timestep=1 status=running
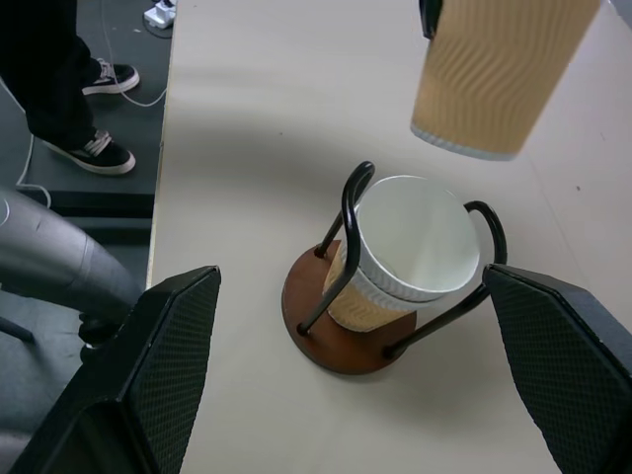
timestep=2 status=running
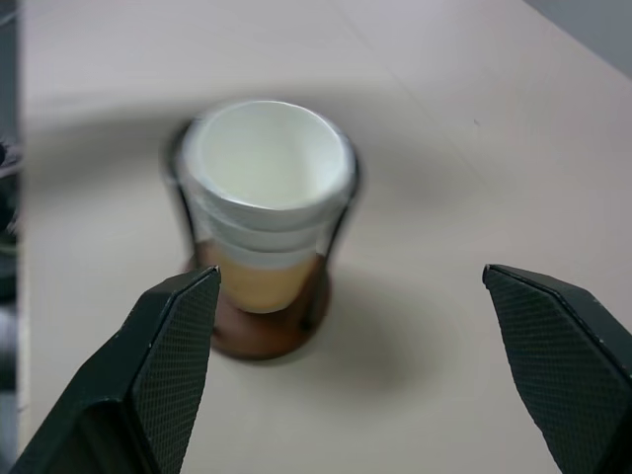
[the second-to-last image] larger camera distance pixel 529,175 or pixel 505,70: Pixel 529,175.
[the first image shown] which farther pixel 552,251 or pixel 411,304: Pixel 552,251.
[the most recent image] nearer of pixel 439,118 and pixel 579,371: Pixel 579,371.
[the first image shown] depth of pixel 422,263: 25.8 cm.
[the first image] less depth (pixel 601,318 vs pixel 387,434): Pixel 601,318.
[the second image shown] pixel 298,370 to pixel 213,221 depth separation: 8.8 cm.
